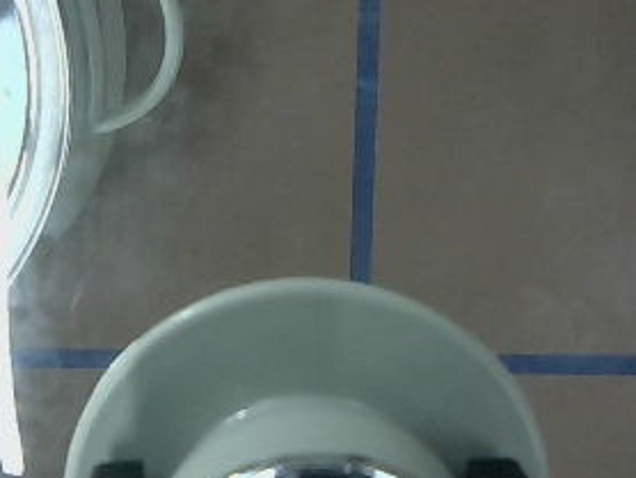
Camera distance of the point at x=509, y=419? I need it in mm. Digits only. 153
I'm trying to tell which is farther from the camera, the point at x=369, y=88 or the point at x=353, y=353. point at x=369, y=88
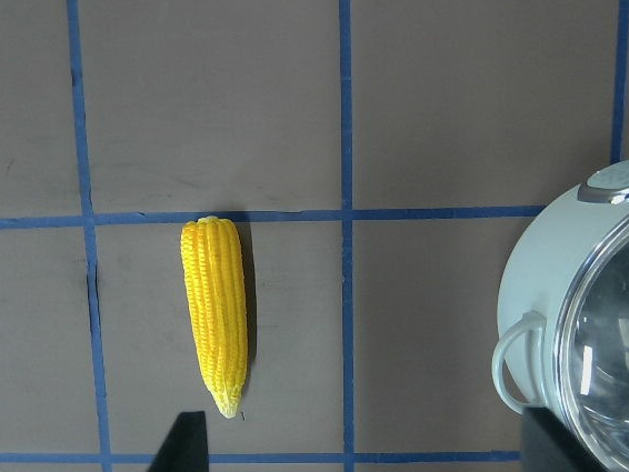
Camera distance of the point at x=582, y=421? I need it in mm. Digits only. 346
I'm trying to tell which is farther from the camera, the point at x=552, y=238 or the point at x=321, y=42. point at x=321, y=42
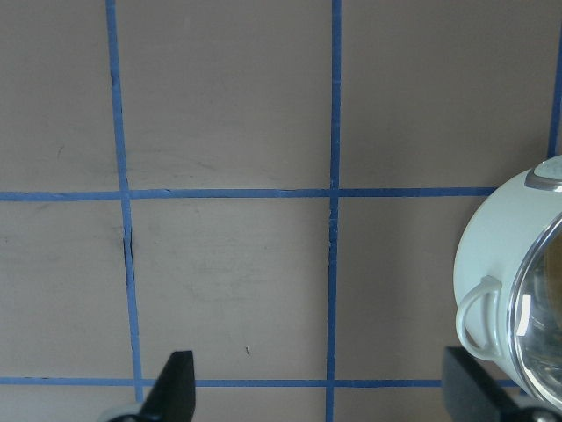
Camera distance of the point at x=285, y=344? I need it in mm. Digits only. 495
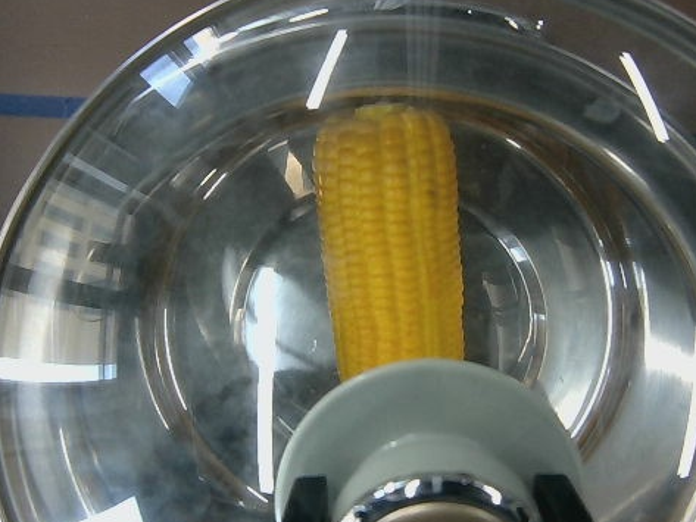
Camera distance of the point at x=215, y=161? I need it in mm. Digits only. 229
